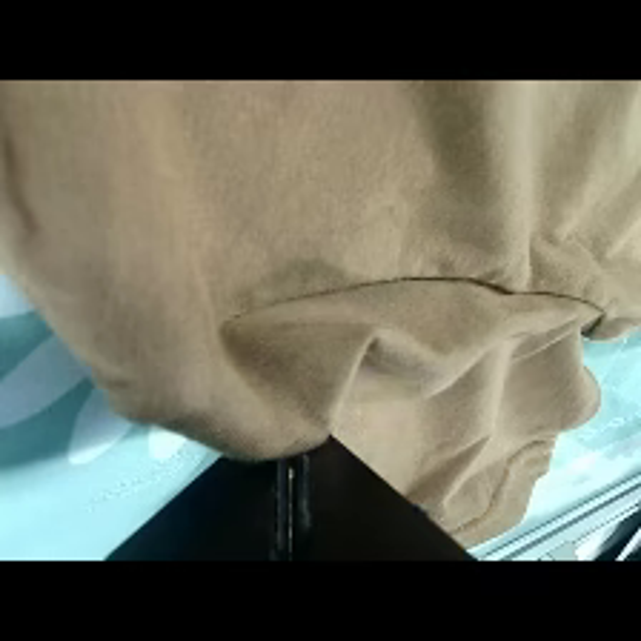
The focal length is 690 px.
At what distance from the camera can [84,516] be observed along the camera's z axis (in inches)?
5.81

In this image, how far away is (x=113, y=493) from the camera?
149mm

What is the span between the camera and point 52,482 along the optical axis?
5.38 inches

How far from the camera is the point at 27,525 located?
14.0 cm

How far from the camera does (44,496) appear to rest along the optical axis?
138 mm
